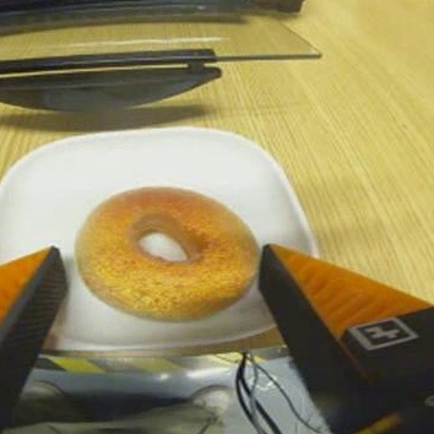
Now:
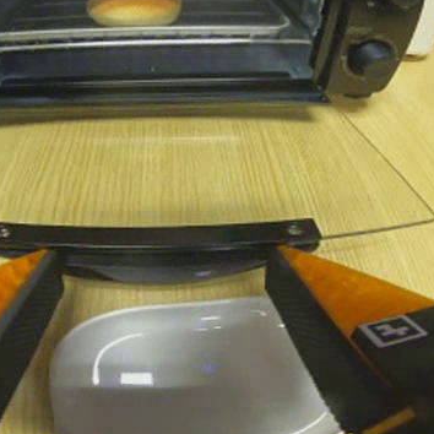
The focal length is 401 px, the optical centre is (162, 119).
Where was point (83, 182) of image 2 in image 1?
hidden
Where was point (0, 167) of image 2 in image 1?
out of view
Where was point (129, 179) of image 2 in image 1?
hidden
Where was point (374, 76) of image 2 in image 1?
out of view
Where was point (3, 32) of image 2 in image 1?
out of view
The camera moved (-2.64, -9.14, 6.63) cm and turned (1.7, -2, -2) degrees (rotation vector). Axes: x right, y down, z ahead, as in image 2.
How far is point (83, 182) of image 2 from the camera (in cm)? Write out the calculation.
Same point in image 1: hidden, so can't triangulate
Depth ≈ 27.0 cm
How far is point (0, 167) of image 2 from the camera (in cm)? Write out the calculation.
Same point in image 1: out of view, so can't triangulate
Depth ≈ 28.2 cm
